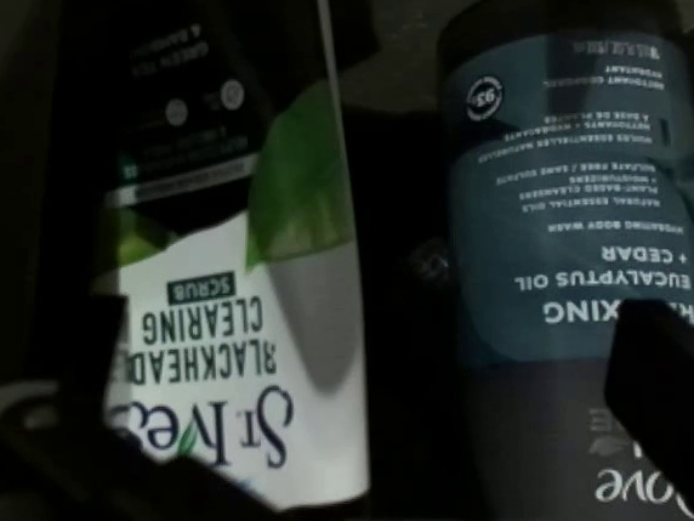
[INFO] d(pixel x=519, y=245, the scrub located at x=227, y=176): 0.083 m
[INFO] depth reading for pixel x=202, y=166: 0.170 m
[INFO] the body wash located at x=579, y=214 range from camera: 0.217 m
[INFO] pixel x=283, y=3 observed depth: 0.176 m
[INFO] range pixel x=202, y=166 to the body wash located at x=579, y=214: 0.094 m
